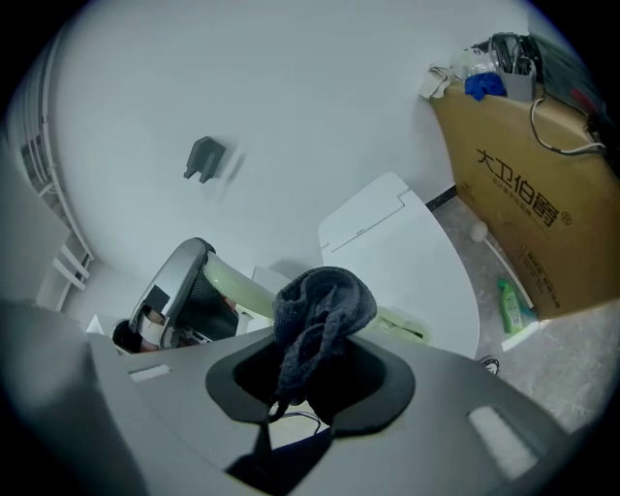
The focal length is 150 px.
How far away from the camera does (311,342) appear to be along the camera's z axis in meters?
0.077

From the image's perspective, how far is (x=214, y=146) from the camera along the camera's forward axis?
1.472 ft

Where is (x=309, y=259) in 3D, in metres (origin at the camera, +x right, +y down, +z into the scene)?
(-0.009, 0.045, 1.092)

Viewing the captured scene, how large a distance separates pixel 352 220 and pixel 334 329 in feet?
1.727

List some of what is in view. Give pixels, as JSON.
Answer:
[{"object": "dark cloth", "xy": [325, 304]}]

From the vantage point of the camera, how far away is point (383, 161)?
542 mm

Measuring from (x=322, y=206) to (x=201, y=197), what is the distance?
652 millimetres

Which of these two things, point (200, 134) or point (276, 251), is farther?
point (276, 251)

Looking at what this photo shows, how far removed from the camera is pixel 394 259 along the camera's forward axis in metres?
0.378

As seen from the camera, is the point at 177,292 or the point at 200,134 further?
the point at 200,134

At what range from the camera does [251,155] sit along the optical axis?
1.694 feet

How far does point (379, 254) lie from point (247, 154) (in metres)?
0.636

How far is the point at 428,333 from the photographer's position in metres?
0.244

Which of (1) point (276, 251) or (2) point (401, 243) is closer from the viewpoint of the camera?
(2) point (401, 243)

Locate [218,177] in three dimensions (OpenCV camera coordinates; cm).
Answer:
(-43.4, -35.6, 57.5)

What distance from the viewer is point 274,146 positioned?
49.8 centimetres

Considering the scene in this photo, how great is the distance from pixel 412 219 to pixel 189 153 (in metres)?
0.908

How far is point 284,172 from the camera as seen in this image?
58.7 cm
